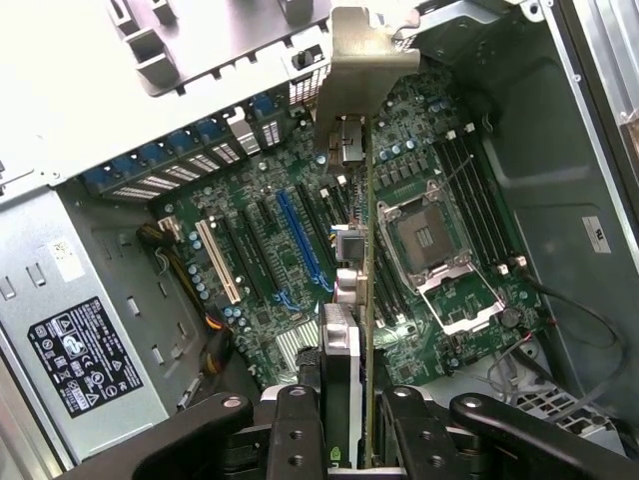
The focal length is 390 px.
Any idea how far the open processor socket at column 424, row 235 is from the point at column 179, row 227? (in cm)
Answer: 24.2
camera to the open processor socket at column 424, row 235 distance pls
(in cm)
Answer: 40.0
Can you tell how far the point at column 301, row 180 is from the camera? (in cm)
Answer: 39.1
